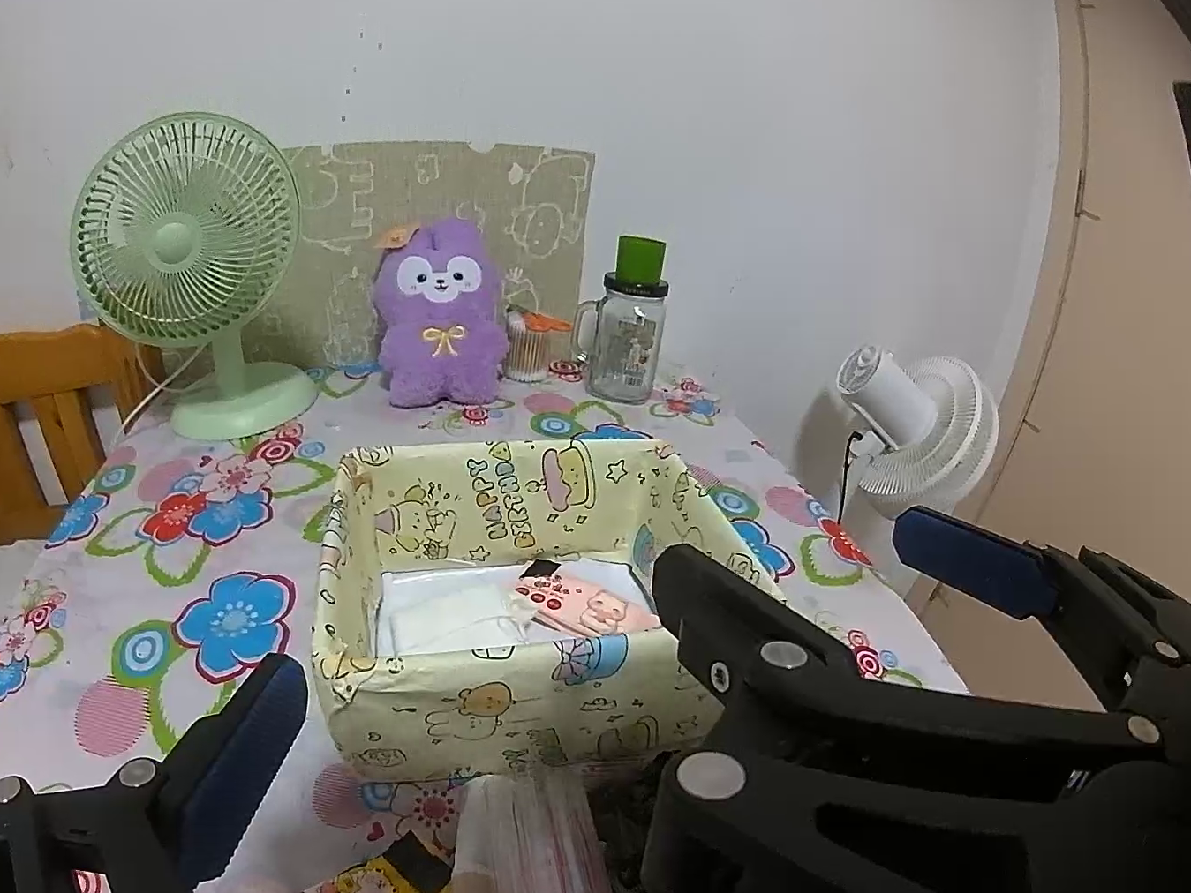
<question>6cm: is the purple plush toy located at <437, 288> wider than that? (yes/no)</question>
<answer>yes</answer>
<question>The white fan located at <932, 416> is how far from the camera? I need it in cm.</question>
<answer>~64.0cm</answer>
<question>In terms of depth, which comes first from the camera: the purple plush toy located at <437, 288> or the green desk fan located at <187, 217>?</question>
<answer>the green desk fan</answer>
